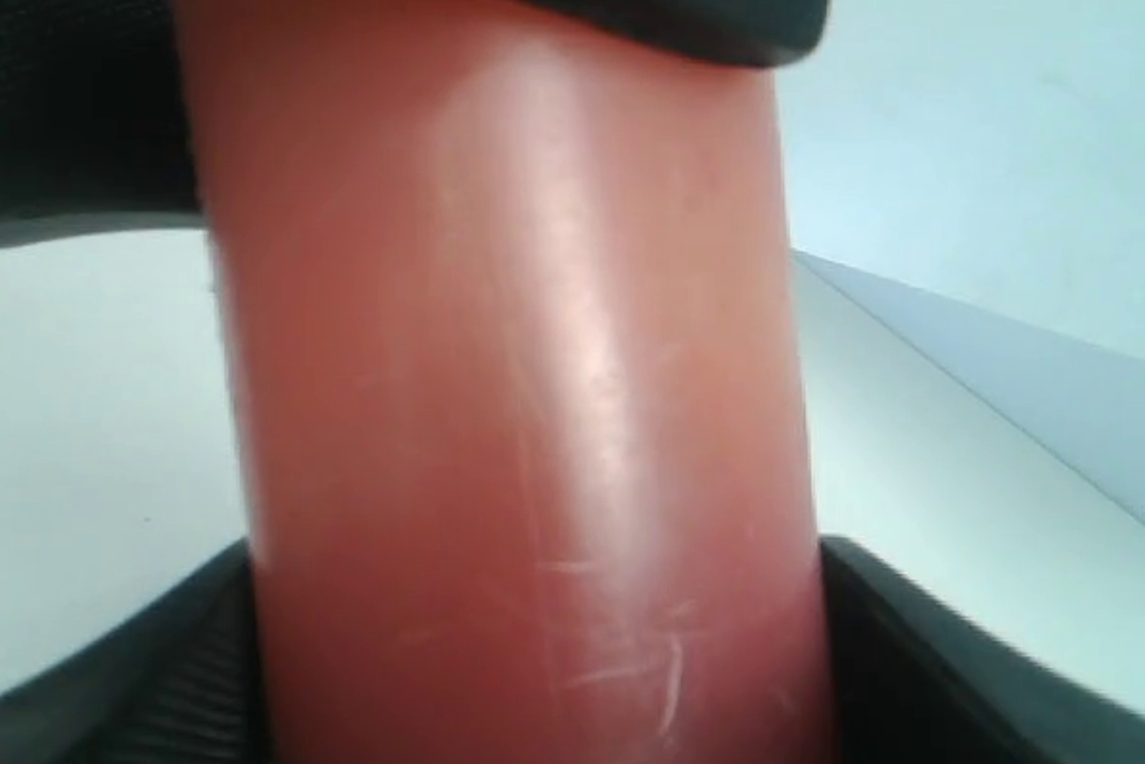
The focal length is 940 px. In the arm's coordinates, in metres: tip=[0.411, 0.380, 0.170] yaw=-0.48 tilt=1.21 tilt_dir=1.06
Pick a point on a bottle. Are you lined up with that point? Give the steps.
Bottle: at (522, 465)
Going straight down, the gripper lands at: (541, 652)
Gap right in the image ≈ -0.007 m
Gap up in the image ≈ -0.009 m (measured in the arm's xy plane; from this camera angle, the point appears above the landing spot)
Image right, in the arm's axes = (cos(yaw), sin(yaw)) = (cos(-0.48), sin(-0.48)) = (0.887, -0.462)
Image up, in the arm's axes = (-sin(yaw), cos(yaw)) = (0.462, 0.887)
Move = gap right × image right + gap up × image up = -0.007 × (0.887, -0.462) + (-0.009) × (0.462, 0.887) = (-0.010, -0.005) m
Goal = tip + move = (0.411, 0.380) + (-0.010, -0.005) = (0.401, 0.375) m
Length of the move = √((-0.010)² + (-0.005)²) = 0.011 m
Lined up (within 0.02 m)? 0.011 < 0.02, so yes
